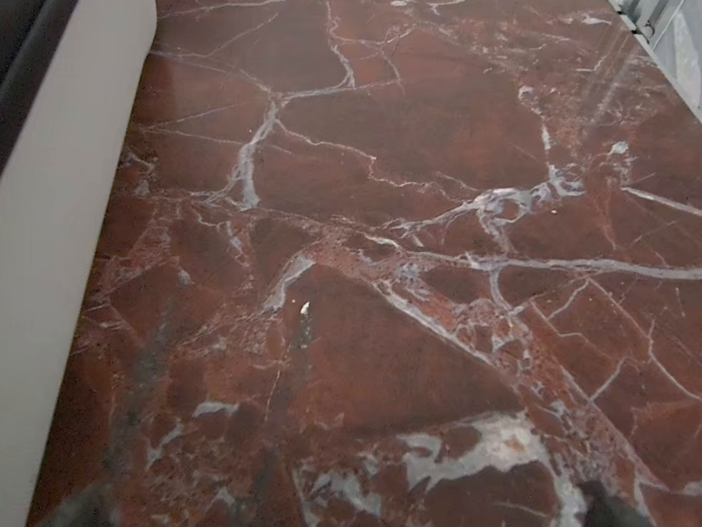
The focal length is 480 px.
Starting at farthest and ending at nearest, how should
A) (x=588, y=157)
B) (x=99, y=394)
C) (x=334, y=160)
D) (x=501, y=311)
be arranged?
1. (x=588, y=157)
2. (x=334, y=160)
3. (x=501, y=311)
4. (x=99, y=394)

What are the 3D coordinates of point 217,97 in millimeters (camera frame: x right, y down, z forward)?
(-75, -87, 265)

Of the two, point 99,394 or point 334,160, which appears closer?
point 99,394

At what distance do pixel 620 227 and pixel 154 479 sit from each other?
230mm

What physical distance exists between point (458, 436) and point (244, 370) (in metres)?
0.08

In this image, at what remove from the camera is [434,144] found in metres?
0.26

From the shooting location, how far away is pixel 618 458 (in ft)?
0.58

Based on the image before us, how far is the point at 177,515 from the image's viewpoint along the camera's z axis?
5.91 inches

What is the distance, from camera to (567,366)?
196 mm

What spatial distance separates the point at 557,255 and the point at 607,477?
0.09 m

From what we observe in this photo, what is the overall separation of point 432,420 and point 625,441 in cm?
7.1

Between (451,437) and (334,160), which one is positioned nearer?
(451,437)

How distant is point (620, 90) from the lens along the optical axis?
31.3 centimetres

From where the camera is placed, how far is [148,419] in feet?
0.54

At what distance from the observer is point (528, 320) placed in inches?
8.12

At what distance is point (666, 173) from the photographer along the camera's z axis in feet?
0.89

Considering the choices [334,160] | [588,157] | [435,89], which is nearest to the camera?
[334,160]

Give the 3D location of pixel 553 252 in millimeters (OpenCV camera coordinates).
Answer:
(94, -5, 229)

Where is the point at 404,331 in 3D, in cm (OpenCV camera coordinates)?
(2.1, 2.5, 19.6)

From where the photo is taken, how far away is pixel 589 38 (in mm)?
347

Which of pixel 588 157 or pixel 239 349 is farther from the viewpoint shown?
pixel 588 157

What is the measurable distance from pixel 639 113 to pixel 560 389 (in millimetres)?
199

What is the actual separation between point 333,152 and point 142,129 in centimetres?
9.9
